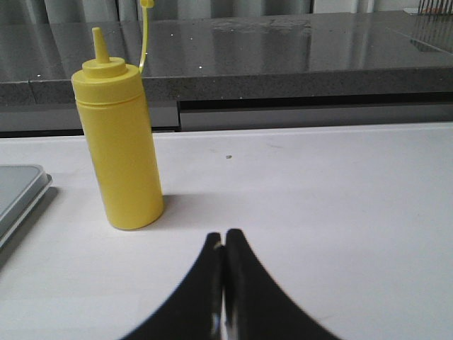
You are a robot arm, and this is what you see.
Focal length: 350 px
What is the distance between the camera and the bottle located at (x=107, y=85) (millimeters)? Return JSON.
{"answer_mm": 298}
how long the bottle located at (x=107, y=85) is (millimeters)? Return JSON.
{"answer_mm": 201}
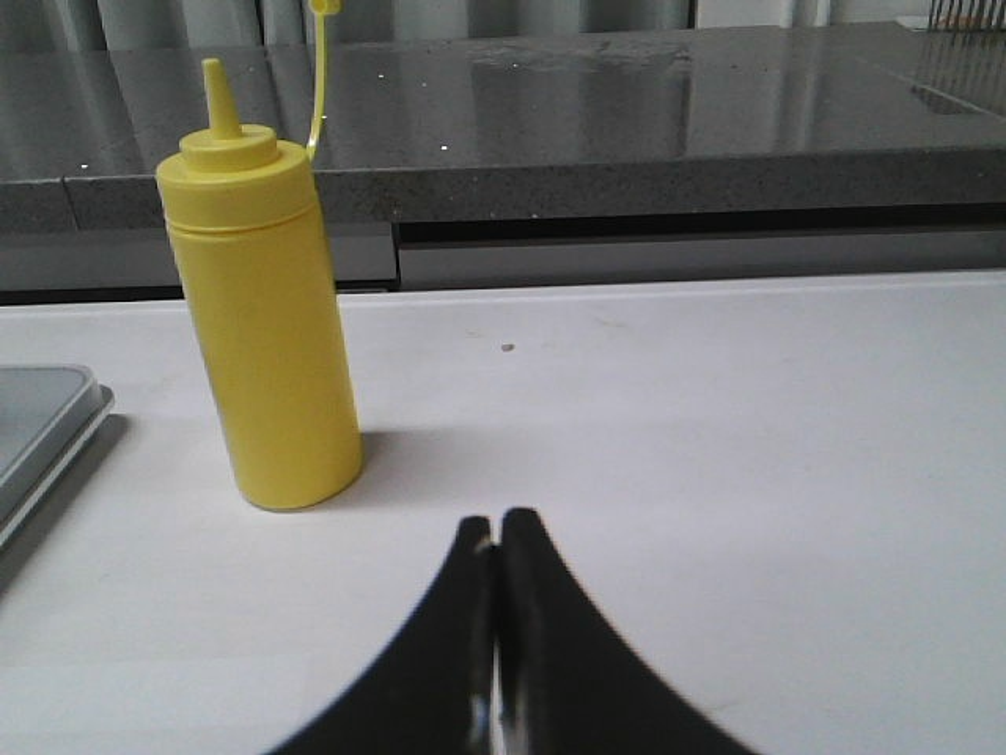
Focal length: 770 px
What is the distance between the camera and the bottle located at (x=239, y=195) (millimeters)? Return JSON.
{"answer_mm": 298}
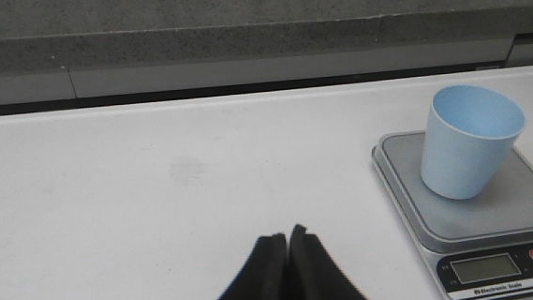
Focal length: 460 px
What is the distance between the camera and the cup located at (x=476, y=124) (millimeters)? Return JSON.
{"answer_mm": 421}
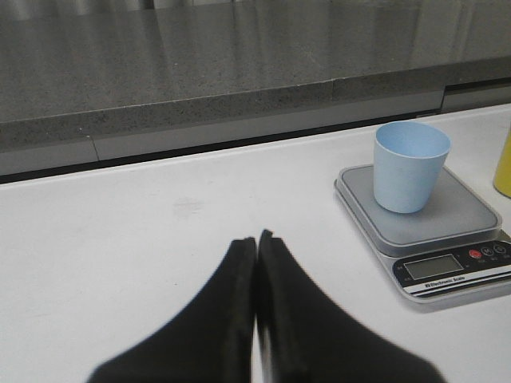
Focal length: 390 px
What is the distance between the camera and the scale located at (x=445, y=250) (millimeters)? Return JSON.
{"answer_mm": 416}
